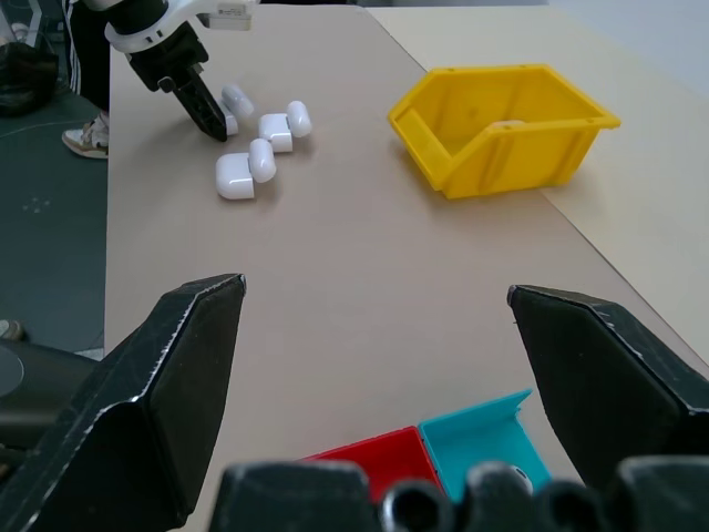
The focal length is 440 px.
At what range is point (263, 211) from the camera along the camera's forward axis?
0.36 metres

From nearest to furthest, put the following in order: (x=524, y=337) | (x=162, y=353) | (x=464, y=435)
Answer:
1. (x=162, y=353)
2. (x=524, y=337)
3. (x=464, y=435)

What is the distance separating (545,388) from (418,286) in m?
0.23

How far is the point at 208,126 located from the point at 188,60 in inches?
2.28

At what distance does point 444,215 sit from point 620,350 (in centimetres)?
31.2

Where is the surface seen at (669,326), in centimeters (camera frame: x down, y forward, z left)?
(4.4, 31.2, -23.0)

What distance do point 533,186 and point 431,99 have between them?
127 millimetres

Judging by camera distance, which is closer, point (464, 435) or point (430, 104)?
point (464, 435)

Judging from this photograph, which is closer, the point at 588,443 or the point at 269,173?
the point at 588,443

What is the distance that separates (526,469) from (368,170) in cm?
27.4

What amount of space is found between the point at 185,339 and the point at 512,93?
0.46 metres

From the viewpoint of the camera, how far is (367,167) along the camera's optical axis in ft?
1.34

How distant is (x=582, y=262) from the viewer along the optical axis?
0.35 m

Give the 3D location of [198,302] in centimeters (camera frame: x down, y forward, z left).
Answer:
(0.6, 7.4, 2.5)

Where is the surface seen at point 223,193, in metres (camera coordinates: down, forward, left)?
(-0.058, 0.354, 0.102)

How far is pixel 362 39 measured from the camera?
62.2 centimetres

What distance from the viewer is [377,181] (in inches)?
15.56

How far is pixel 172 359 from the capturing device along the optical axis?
6.2 centimetres

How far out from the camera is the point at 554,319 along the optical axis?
0.274 feet

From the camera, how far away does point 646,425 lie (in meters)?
0.06

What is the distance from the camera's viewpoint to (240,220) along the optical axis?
0.34m

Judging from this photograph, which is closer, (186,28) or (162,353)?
(162,353)

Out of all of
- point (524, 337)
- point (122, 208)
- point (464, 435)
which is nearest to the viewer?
point (524, 337)
